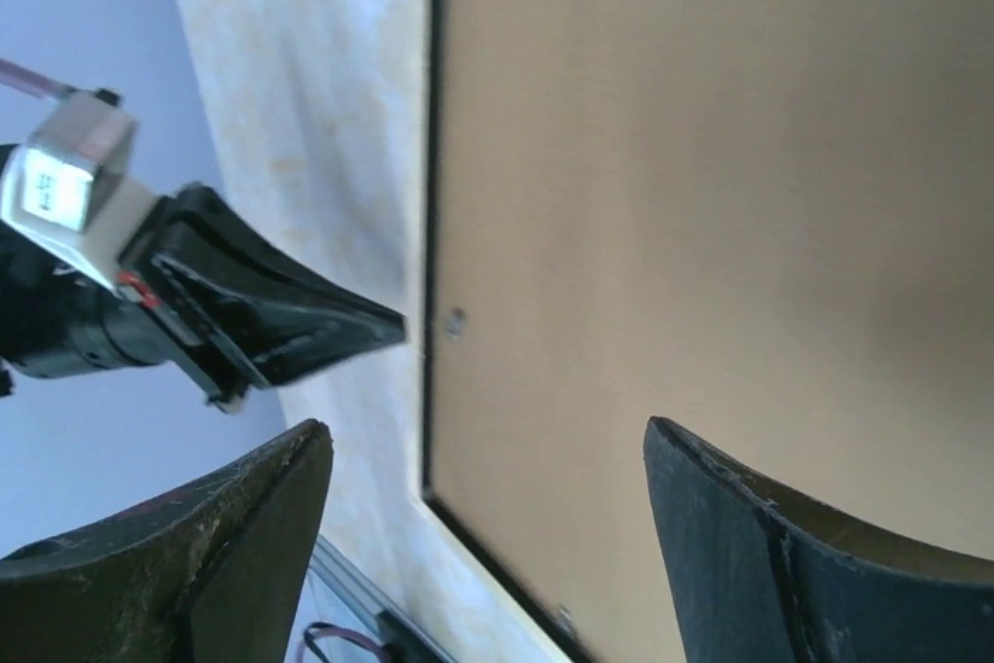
**Question:** Is the board near (782, 214) leftward or rightward of the gripper? Return JSON.
**Answer:** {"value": "right"}

**Question:** Ignoring left-right and up-down, how far ahead of the fingers along the approach axis is the board near (782, 214) in millimetres? Return JSON.
**Answer:** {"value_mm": 57}

